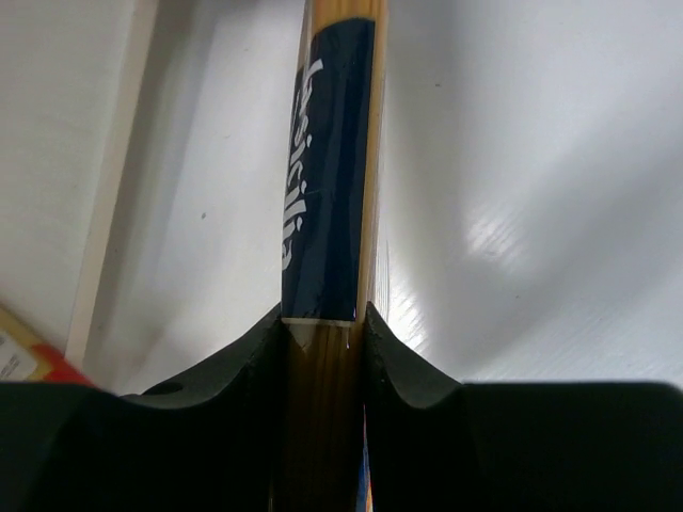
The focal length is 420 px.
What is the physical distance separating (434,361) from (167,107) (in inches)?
11.07

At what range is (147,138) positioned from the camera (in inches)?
13.54

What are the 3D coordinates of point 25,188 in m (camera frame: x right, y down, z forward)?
(-0.232, -0.053, 0.304)

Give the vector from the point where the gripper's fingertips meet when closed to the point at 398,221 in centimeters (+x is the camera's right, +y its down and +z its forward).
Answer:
(4.1, -4.1, 11.1)

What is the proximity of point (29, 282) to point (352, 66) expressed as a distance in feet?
1.001

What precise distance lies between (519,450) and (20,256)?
0.376 metres

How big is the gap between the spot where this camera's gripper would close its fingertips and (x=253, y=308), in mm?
170

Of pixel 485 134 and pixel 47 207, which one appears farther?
pixel 47 207

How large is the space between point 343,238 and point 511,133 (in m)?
0.163

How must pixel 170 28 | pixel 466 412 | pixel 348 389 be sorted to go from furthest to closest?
1. pixel 170 28
2. pixel 348 389
3. pixel 466 412

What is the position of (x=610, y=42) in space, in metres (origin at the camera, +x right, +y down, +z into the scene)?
(0.138, -0.111, 0.212)

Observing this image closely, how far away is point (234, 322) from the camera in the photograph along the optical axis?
315 mm

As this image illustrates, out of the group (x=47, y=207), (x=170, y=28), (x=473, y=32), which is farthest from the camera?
(x=170, y=28)

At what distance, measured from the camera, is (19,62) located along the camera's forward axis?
30.2 centimetres

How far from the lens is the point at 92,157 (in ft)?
0.899

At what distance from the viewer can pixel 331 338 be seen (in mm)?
112

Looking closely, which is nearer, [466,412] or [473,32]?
[466,412]

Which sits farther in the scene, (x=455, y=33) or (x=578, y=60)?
(x=455, y=33)

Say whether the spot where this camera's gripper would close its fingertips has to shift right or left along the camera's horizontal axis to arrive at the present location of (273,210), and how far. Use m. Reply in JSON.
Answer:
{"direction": "left", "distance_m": 0.042}

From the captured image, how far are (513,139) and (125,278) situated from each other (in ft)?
1.058

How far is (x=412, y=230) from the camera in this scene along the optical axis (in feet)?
0.845

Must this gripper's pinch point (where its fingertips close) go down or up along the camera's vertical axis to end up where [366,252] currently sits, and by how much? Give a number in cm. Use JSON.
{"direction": "up", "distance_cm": 1.9}

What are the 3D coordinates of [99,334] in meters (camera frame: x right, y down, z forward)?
(-0.219, 0.068, 0.377)

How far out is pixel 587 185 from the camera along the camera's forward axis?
0.218 metres

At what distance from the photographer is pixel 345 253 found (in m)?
0.116

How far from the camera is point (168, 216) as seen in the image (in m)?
0.338

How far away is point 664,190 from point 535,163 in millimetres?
61
